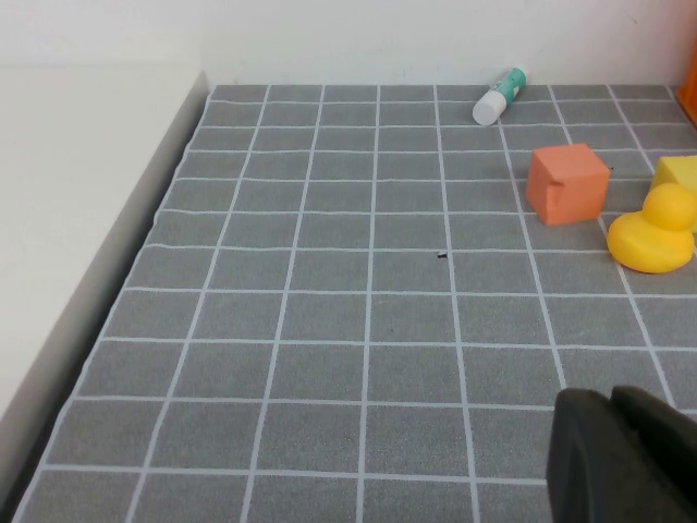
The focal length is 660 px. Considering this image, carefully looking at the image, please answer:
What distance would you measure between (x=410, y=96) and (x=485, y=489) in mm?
404

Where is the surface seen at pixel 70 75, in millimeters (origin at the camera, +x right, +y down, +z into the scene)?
(-263, -187, 635)

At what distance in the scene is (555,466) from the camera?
110mm

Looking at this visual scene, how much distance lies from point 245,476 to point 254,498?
0.042 feet

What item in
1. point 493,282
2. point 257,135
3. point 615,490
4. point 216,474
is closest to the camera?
point 615,490

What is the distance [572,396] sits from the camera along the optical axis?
0.349 ft

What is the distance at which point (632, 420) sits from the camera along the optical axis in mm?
97

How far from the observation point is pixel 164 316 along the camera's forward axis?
0.398 metres

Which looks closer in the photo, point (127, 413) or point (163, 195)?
point (127, 413)

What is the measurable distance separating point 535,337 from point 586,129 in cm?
25.4

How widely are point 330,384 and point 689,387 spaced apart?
0.187 m

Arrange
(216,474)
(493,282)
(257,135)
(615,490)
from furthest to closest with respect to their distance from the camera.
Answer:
1. (257,135)
2. (493,282)
3. (216,474)
4. (615,490)

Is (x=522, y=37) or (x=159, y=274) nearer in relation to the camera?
(x=159, y=274)

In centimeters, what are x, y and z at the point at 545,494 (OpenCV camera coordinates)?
(9.1, 10.2, 30.1)

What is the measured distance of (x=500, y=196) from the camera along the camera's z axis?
48.4 cm

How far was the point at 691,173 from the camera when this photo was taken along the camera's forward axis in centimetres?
42.2

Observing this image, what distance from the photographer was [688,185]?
412 millimetres

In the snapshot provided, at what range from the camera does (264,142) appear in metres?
0.556

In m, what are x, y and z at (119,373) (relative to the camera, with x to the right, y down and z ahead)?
(-0.124, 0.057, 0.365)

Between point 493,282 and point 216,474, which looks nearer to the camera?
point 216,474

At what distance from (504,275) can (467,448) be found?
0.134 m

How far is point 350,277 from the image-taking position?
42.0 centimetres

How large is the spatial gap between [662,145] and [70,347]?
1.511 feet
